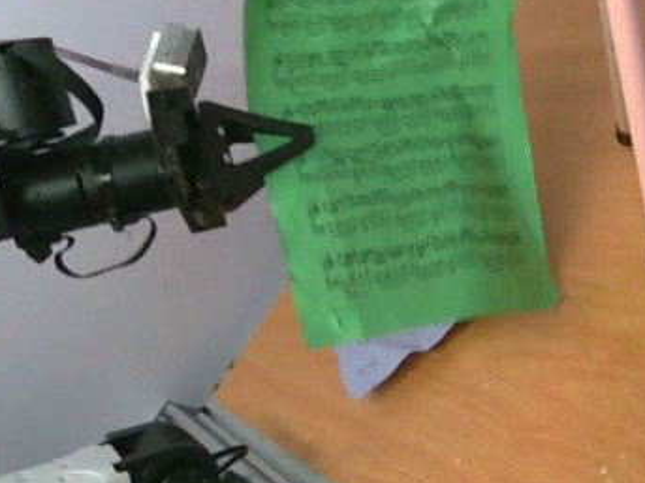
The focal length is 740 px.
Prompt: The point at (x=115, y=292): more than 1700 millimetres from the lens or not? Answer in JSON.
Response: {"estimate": false}

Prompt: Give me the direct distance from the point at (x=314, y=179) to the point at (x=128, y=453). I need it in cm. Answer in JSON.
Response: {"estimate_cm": 24.2}

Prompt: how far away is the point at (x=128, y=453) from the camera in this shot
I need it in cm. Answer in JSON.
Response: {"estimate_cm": 53.9}

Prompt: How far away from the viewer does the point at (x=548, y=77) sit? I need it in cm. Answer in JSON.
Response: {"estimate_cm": 74.6}

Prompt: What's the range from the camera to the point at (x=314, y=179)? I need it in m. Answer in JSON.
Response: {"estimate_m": 0.508}

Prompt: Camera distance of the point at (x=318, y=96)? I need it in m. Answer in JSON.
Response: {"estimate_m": 0.523}

